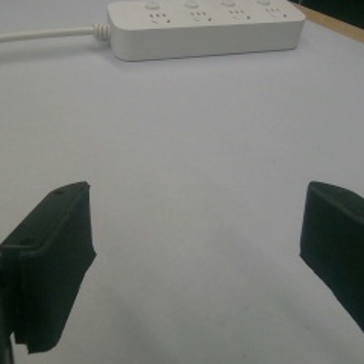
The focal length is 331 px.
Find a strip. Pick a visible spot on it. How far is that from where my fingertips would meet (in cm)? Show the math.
Where the fingertips would meet: at (186, 201), depth ~ 11.2 cm
Strip: at (206, 26), depth ~ 31.1 cm
Forward = object depth - fingertip depth = 31.1 - 11.2 = 19.9 cm
Right of the fingertips ~ 3.5 cm
Down from the fingertips ~ -15.3 cm
Total distance = sqrt(forward**2 + right**2 + down**2) = sqrt(19.9**2 + 3.5**2 + (-15.3)**2) = 25.3 cm
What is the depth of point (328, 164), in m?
0.24
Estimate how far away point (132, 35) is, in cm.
29.9
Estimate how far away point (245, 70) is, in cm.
32.5
